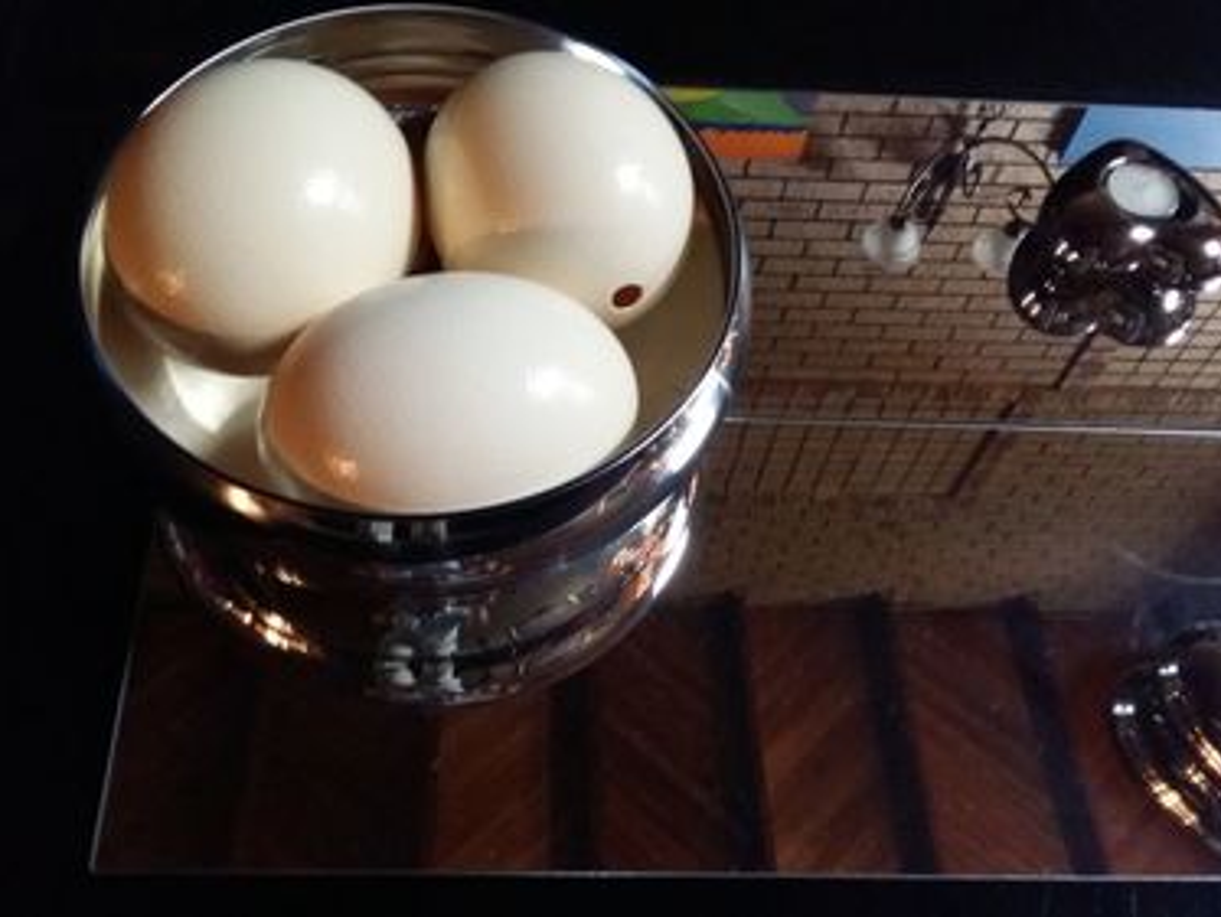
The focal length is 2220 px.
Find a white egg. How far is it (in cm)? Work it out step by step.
Position in the image: (448, 396)
Opposite edges: (262, 416), (631, 373)
Apparent size = √((631 − 262)² + (416 − 373)²) = 371 px
Actual size ≈ 13.0 cm
Depth = focal length × actual size ÷ apparent size = 2220 × 13.0 ÷ 371 = 77.8 cm
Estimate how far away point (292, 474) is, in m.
0.797
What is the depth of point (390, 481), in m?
0.773
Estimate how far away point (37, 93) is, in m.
1.060
